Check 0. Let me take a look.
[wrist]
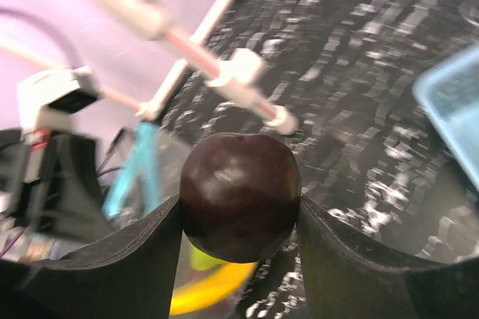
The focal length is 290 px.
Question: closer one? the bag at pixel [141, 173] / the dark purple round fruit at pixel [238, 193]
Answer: The dark purple round fruit

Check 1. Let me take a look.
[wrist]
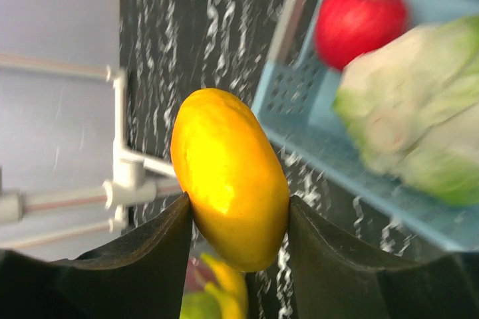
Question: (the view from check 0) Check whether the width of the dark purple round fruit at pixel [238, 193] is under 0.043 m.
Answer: No

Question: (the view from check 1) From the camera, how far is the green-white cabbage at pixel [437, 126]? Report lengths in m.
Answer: 0.182 m

